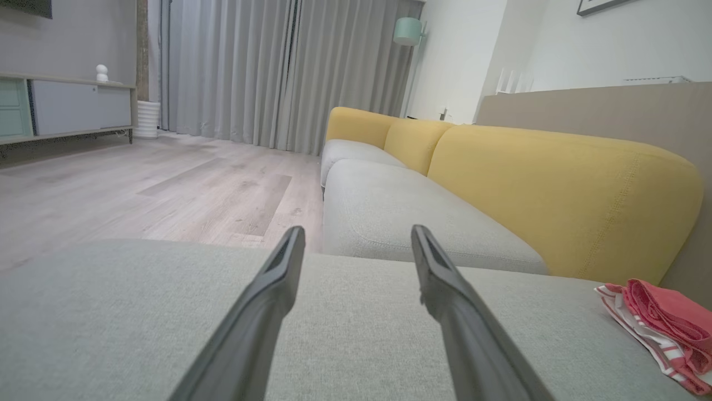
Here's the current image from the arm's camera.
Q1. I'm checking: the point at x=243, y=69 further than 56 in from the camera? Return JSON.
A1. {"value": true}

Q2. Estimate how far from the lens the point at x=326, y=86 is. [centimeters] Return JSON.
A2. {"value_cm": 343.3}

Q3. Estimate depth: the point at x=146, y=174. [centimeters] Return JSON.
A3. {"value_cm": 171.6}

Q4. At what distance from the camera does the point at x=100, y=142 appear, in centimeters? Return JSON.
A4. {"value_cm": 221.8}

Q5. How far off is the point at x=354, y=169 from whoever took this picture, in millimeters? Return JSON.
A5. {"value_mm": 1255}

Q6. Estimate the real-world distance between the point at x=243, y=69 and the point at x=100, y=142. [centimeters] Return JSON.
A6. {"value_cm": 174.4}

